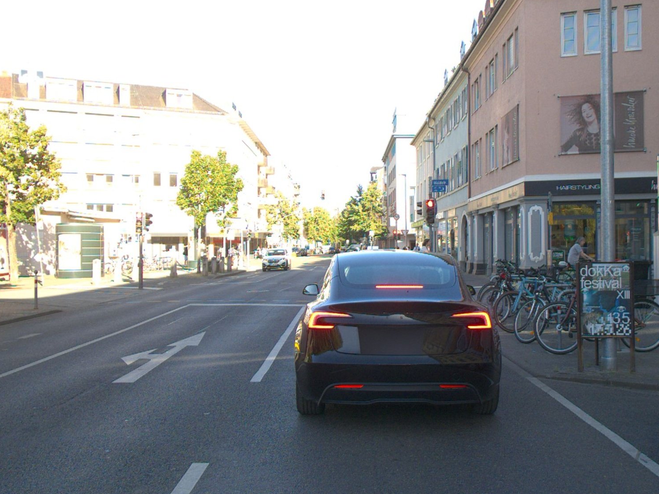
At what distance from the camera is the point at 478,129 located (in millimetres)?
36664

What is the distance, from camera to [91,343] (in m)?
12.0

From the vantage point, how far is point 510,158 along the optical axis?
29.6 meters

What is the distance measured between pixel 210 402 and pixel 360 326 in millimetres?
2157

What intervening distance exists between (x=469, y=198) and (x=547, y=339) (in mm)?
28724

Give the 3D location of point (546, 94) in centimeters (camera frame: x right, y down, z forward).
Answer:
(824, -555, 2678)

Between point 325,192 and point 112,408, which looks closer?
point 112,408

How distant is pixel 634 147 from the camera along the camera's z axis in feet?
83.9

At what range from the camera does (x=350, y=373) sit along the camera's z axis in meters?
5.75

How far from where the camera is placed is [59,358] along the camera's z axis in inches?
407

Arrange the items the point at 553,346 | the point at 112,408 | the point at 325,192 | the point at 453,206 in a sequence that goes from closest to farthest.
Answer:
the point at 112,408, the point at 553,346, the point at 453,206, the point at 325,192

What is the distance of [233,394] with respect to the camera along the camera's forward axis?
7.52 meters

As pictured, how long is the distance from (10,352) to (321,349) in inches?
293

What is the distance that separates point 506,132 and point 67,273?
2259 cm

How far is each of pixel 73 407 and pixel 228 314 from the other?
9232mm

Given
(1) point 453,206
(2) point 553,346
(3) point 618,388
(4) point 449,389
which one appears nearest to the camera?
(4) point 449,389

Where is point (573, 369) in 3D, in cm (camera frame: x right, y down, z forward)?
(294, 141, 847)

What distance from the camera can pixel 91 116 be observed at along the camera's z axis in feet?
264

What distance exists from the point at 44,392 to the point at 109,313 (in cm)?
1058

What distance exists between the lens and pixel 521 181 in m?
27.6

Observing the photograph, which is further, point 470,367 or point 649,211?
point 649,211

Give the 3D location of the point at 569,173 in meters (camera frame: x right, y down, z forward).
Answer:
(8.99, -2.63, 26.27)

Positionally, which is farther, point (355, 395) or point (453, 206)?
point (453, 206)
